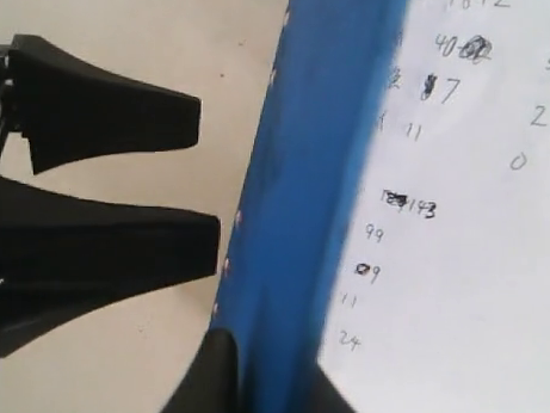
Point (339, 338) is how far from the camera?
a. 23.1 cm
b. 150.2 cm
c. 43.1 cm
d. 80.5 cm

a. 23.1 cm

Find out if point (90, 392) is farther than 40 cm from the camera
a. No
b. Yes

a. No

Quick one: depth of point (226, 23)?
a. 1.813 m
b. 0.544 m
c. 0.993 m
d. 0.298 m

d. 0.298 m

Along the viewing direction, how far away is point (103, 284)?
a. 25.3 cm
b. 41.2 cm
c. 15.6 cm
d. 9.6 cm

c. 15.6 cm

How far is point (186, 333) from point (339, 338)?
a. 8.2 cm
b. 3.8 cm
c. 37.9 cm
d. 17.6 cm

a. 8.2 cm

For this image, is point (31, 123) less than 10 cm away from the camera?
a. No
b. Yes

a. No

